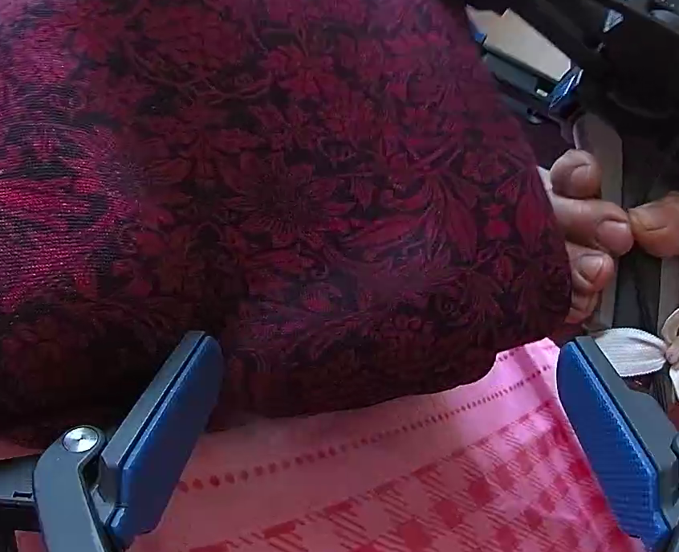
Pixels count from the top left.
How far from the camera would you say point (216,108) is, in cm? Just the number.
10.3
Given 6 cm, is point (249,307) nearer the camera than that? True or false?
false
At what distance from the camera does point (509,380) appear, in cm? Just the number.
28.2
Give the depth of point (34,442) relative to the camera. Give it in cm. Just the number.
9.9
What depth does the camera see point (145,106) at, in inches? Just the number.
3.8
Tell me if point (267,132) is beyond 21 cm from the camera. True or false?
false
